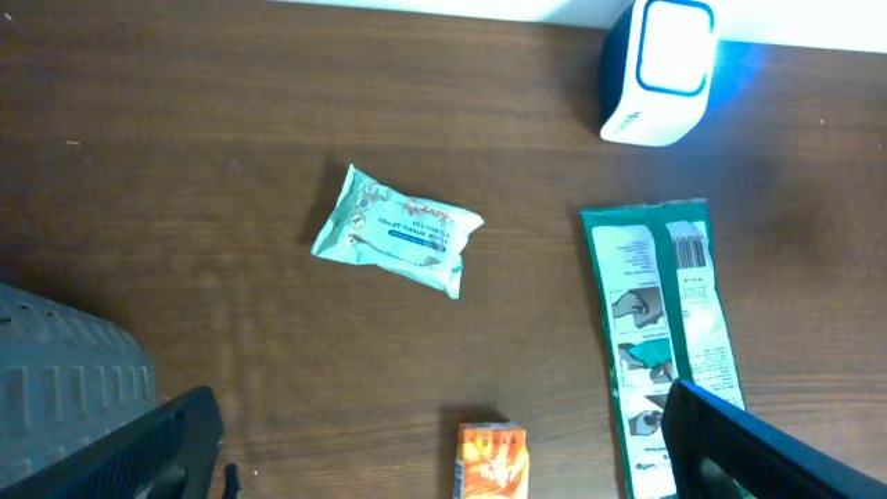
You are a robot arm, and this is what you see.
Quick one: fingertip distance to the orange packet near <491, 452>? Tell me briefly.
About 11.6 inches from the orange packet near <491, 452>.
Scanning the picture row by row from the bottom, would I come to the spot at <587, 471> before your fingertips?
Yes.
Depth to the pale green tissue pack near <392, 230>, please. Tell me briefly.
14.5 inches or so.
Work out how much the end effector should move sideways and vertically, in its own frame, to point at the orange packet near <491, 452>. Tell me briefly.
The gripper should go 1.4 inches right and 9.1 inches down.
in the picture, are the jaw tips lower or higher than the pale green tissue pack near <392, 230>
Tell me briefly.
The jaw tips are lower in the picture.
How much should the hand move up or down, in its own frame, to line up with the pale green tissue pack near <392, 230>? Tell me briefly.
Move 3.0 inches down.
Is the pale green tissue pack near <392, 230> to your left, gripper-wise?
Yes
